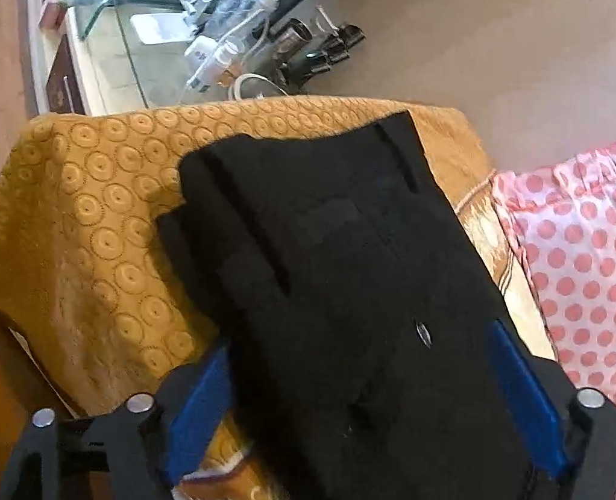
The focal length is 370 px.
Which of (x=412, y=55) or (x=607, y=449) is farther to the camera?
(x=412, y=55)

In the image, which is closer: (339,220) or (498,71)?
(339,220)

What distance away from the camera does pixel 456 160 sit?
39.6cm

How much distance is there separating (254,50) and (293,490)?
60.4cm

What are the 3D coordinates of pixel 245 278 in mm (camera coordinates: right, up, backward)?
(-18, -8, -107)

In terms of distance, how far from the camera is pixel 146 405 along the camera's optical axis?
3.04 inches

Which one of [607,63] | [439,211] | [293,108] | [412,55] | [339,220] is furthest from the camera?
[412,55]

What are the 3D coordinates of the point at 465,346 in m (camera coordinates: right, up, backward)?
(0.087, -0.056, -0.192)

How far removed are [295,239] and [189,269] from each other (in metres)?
0.036

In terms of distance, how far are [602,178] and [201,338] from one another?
0.591 metres

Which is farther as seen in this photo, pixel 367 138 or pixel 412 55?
pixel 412 55

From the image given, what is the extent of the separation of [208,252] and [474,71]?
612mm

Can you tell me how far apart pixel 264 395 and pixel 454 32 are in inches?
25.70

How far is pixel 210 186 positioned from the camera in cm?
10.9

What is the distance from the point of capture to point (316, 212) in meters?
0.138

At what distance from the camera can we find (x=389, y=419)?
0.439 feet

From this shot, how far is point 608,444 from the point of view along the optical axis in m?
0.047

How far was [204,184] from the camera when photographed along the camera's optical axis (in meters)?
0.109

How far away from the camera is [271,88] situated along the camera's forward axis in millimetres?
599

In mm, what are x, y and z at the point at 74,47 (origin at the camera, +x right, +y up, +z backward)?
(-380, 297, -429)

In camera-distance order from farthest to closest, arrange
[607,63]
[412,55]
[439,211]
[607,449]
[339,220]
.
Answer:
1. [412,55]
2. [607,63]
3. [439,211]
4. [339,220]
5. [607,449]

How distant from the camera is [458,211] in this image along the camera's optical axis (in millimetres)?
343

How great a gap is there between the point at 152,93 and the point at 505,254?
20.64 inches
